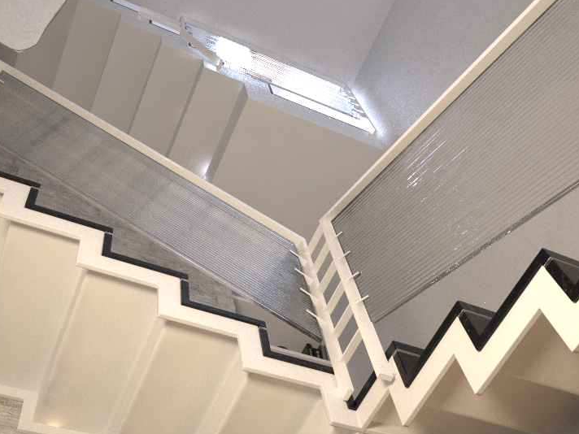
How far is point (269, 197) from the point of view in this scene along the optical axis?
5.11 m

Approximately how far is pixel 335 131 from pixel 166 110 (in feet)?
4.00

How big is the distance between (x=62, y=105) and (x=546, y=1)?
227 centimetres

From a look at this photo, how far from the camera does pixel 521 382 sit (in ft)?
7.10

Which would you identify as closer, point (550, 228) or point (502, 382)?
point (502, 382)

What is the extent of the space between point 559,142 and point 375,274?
0.86 metres

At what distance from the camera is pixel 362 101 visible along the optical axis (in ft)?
18.8

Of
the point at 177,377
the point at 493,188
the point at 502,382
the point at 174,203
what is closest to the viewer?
the point at 493,188

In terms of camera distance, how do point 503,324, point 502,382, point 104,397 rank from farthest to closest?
point 104,397 → point 502,382 → point 503,324

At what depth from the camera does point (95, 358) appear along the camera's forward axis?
2728 mm

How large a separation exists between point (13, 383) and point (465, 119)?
207 cm

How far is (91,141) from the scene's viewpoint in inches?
126

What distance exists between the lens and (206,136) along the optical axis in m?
5.13

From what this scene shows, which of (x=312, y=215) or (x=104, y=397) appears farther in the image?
(x=312, y=215)

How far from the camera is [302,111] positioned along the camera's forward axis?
4995mm

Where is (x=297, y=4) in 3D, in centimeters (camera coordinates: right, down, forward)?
(6, -163, 568)

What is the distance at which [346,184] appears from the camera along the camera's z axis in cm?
515

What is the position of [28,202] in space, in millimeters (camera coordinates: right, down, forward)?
(-947, -51, 2627)

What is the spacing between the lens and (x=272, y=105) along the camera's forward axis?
4.82 meters

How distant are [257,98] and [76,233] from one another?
2406 millimetres

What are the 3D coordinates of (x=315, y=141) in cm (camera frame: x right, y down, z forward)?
(18, -51, 496)

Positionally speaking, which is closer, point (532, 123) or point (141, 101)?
point (532, 123)

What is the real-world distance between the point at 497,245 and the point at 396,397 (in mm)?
1529
